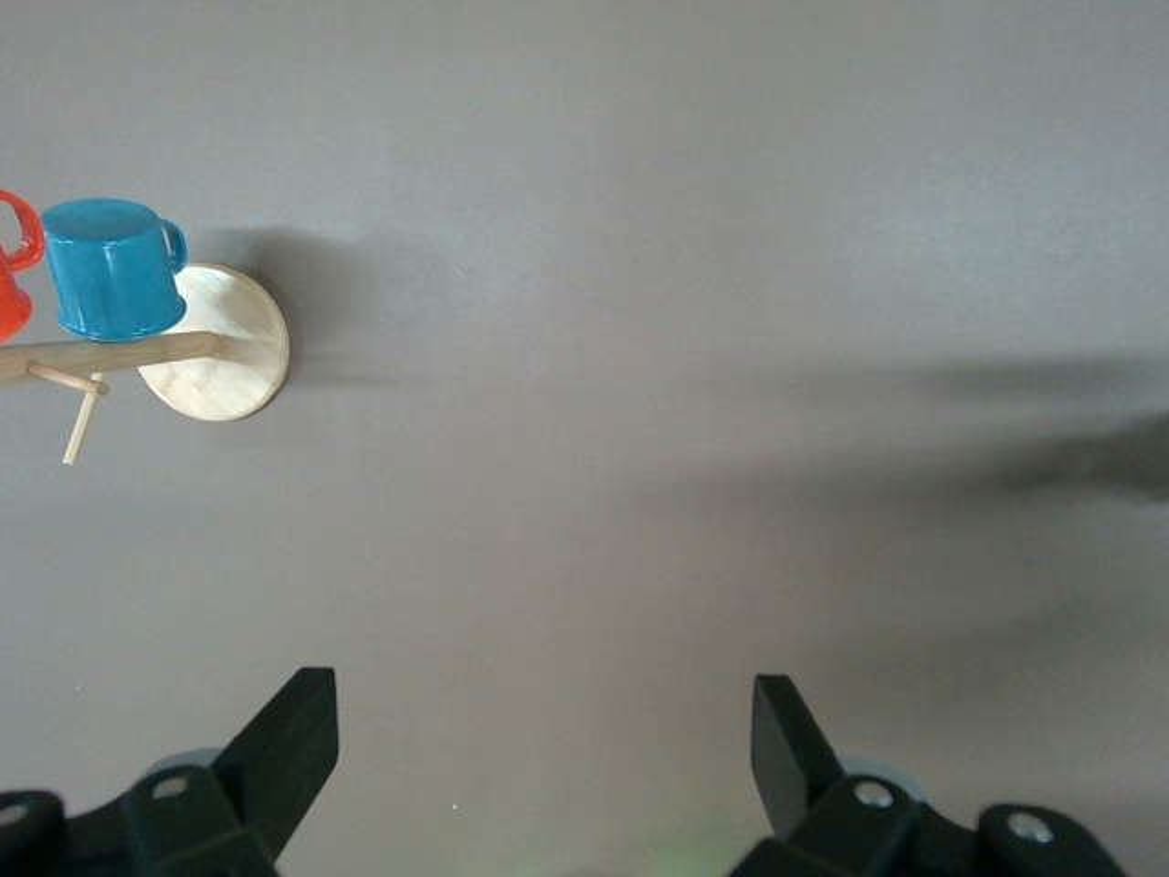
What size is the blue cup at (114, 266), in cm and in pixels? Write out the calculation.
True size ≈ 9.0 cm
Opposite edges: (114, 200), (114, 340)
Size in the image = 340 − 200 = 140 px
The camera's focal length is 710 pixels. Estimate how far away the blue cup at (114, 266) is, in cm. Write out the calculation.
Distance = focal length × true size / size in the image = 710 × 9.0 / 140 = 45.6 cm
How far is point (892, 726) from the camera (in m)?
0.654
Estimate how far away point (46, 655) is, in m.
0.660
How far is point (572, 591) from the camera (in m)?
0.635
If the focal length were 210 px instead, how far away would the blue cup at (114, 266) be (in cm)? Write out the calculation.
Distance = focal length × true size / size in the image = 210 × 9.0 / 140 = 13.5 cm
